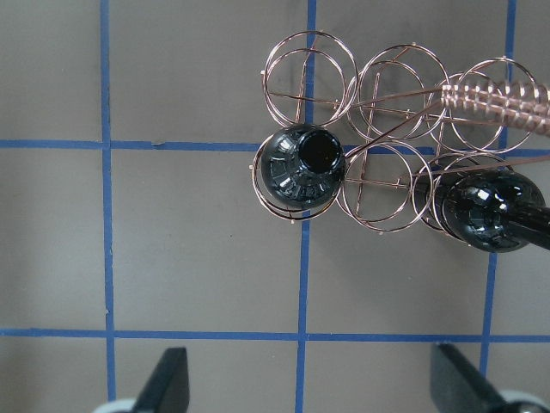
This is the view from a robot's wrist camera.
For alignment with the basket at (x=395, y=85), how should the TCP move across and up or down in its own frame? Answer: Right: 13.0 centimetres, up: 17.4 centimetres.
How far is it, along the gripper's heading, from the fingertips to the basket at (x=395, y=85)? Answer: 33.3 centimetres.
